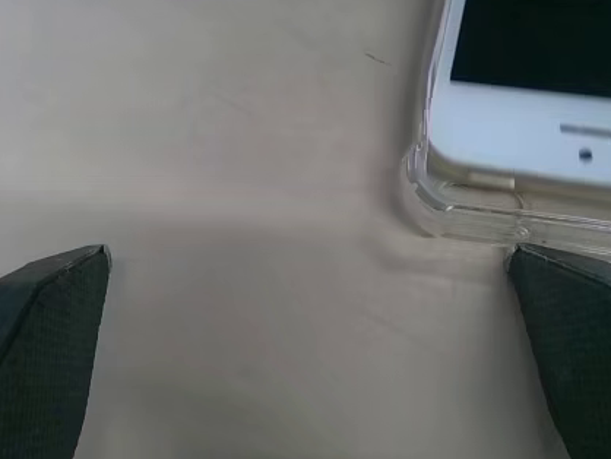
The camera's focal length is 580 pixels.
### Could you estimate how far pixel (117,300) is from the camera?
About 103 millimeters

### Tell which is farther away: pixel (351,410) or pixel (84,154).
Pixel (84,154)

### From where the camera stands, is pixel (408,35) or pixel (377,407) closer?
Pixel (377,407)

